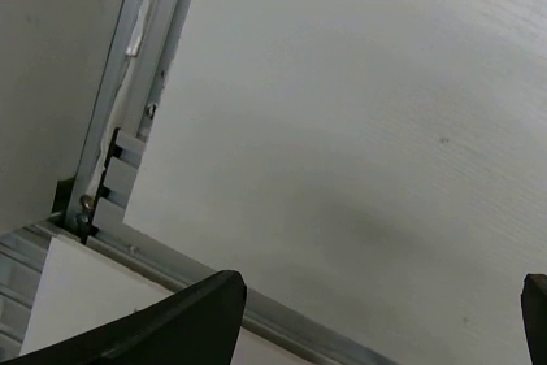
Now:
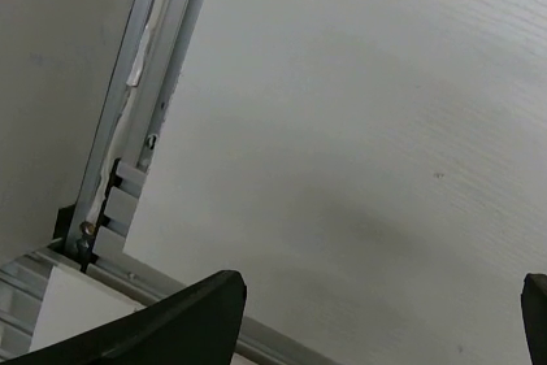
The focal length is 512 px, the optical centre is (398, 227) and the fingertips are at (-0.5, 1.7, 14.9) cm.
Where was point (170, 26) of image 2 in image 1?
out of view
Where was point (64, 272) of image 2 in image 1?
[63, 242]
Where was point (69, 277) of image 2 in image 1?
[68, 248]
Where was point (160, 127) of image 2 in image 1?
[159, 95]
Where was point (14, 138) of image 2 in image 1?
[12, 105]
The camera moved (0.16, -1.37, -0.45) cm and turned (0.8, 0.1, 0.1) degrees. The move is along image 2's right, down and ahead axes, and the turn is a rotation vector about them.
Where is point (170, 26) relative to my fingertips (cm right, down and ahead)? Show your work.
In image 1: out of view, so can't triangulate
Depth by eye ≈ 30.2 cm
Right of the camera ≈ -13.6 cm
Down from the camera ≈ -12.0 cm
From the fingertips = (right, down, depth) - fingertips = (-13.6, -12.0, 30.2) - (-0.5, 1.7, 14.9) = (-13.1, -13.7, 15.3) cm
Between the fingers? no
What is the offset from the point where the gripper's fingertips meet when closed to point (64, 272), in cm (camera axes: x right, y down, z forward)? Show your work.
In image 1: (63, 242)
Lens distortion: small
Corrected for the turn = (63, 242) rotated by (-0.8, -0.1, -0.1) degrees = (62, 250)
Parallax in y = 250 - 272 = -22 px
Pixels from centre = 250 - 227 = 23 px
Depth = (focal length * move down - pixels from centre * move ahead) / parallax = (512 * (-1.37) - 23 * (-0.45)) / (-22) = (-701.44 - (-10.35)) / (-22) = -691.09 / (-22) = 31.4 cm
Right of the camera ≈ -20.8 cm
Down from the camera ≈ 2.8 cm
From the fingertips = (right, down, depth) - fingertips = (-20.8, 2.8, 31.4) - (-0.5, 1.7, 14.9) = (-20.3, 1.1, 16.5) cm
Between the fingers? no
